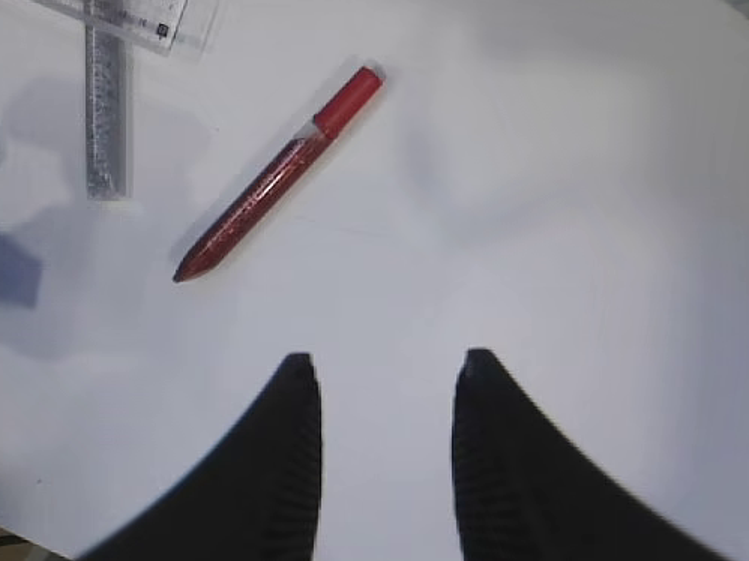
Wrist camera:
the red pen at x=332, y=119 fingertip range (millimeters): 209
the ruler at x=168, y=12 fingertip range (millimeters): 264
